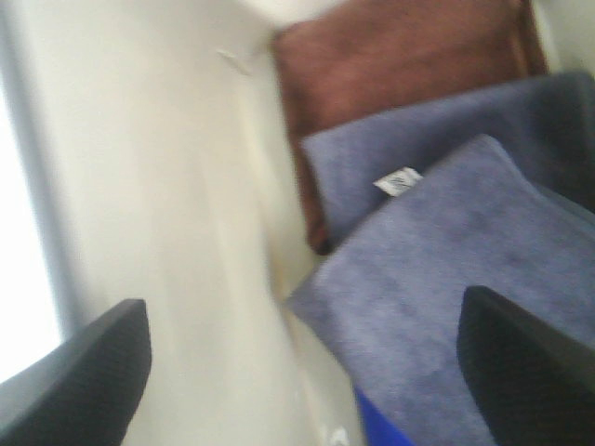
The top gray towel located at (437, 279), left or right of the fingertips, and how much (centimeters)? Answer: My estimate is 7.7 cm right.
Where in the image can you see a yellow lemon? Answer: This image doesn't seem to have a yellow lemon in it.
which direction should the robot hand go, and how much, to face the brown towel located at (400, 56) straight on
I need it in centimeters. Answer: Move 7.1 cm right and 5.6 cm up to align with the brown towel located at (400, 56).
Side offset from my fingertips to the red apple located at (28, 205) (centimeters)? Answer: I can't find the red apple in this picture.
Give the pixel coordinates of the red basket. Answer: I don't see any red basket in this image.
